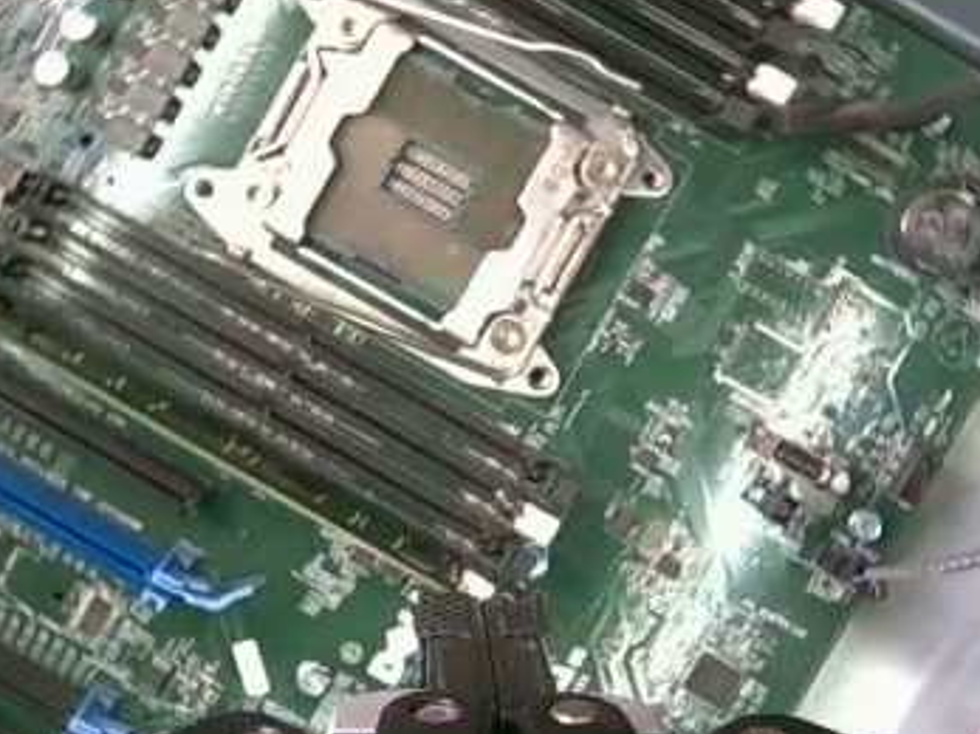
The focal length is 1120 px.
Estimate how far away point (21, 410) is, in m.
0.271
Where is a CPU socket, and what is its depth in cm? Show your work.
Location: (427, 184)
Endpoints: (280, 92), (583, 261)
Span in pixels = √((583 - 280)² + (261 - 92)²) = 347 px
Actual span ≈ 8.4 cm
Distance = focal length · actual span / span in pixels = 1120 · 8.4 / 347 = 27.1 cm
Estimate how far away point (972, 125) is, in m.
0.272
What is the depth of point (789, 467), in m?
0.272
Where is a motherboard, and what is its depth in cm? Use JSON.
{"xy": [300, 232], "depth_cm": 27.0}
